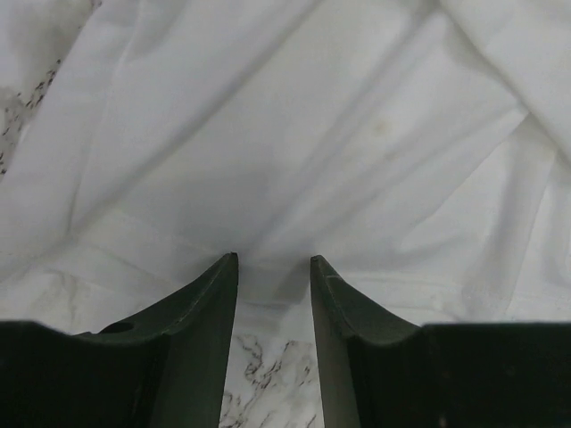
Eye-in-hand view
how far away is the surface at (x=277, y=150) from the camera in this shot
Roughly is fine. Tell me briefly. Approximately 5 inches.
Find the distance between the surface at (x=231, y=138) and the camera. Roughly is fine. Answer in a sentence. That's 5 inches.
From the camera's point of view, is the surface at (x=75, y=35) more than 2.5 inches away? yes
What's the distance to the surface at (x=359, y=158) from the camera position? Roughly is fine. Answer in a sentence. Its depth is about 6 inches.
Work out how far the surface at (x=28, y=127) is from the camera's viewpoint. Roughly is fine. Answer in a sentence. I'd estimate 5 inches.
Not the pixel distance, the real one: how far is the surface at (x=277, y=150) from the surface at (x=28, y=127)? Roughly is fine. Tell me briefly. Roughly 4 inches.
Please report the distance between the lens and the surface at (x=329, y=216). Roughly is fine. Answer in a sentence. It's about 6 inches away.
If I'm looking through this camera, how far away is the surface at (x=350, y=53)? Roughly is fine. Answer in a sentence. I'd say 5 inches.
